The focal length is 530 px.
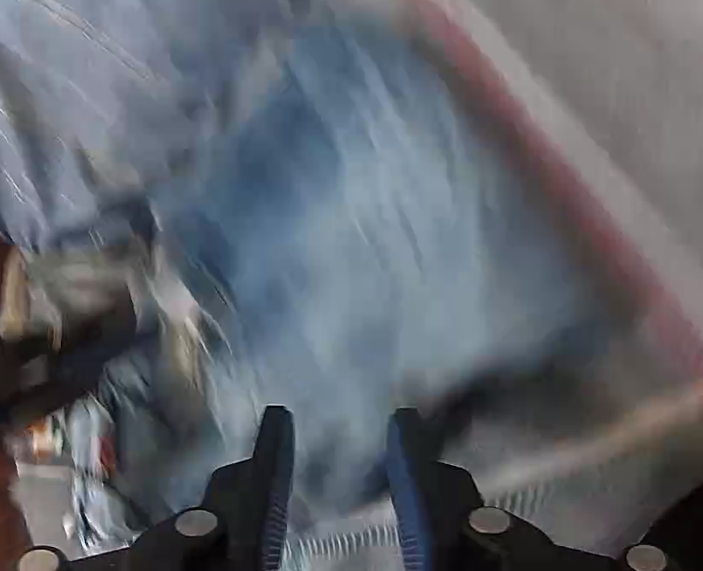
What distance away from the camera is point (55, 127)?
0.587 metres

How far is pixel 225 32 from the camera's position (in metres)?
0.489

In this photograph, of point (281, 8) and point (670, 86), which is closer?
point (670, 86)

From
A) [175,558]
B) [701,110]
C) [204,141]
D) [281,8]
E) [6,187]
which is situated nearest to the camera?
[175,558]

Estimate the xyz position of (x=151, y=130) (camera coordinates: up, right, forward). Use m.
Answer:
(0.184, -0.235, 0.575)

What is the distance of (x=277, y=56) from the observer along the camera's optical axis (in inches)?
15.33

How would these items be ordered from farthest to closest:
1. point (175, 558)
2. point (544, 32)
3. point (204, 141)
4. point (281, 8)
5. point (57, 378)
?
point (204, 141)
point (281, 8)
point (57, 378)
point (544, 32)
point (175, 558)

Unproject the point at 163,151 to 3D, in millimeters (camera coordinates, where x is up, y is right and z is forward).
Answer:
(161, -225, 594)

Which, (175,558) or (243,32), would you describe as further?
(243,32)

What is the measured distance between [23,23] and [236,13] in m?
0.290

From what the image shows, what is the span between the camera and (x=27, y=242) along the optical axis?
0.734m

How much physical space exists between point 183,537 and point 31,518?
0.638 meters

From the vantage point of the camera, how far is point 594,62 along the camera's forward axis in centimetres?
12.8

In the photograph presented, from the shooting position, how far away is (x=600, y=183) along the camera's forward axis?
0.415ft

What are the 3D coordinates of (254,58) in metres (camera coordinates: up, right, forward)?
(0.215, -0.090, 0.462)

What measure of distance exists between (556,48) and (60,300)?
70.9cm

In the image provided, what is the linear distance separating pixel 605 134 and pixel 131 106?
1.860 ft

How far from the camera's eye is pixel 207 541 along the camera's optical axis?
0.072 metres

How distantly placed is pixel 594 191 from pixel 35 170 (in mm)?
705

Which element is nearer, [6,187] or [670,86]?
[670,86]

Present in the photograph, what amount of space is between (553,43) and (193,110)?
0.496 metres

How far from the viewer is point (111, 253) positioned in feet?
2.321

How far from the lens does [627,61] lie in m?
0.118
